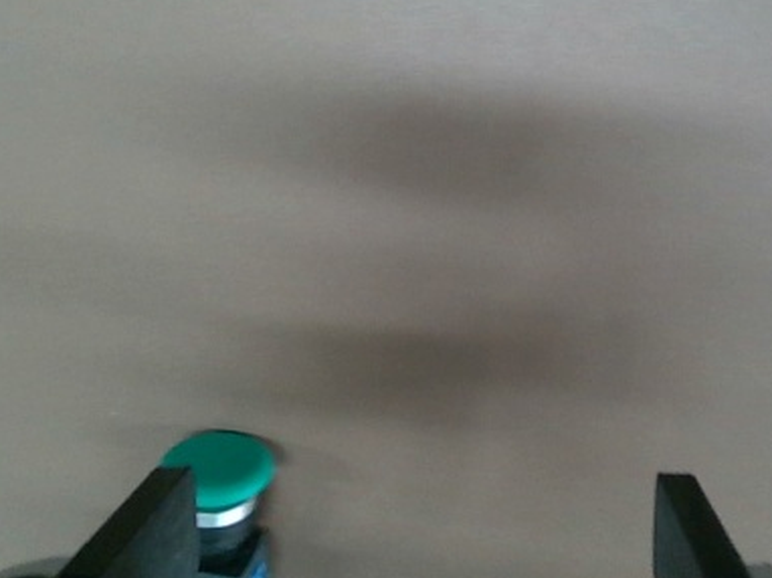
The arm brings its fingertips to the button at (217, 520) by translating the gripper 8 centimeters to the left, 6 centimeters down and 9 centimeters forward.
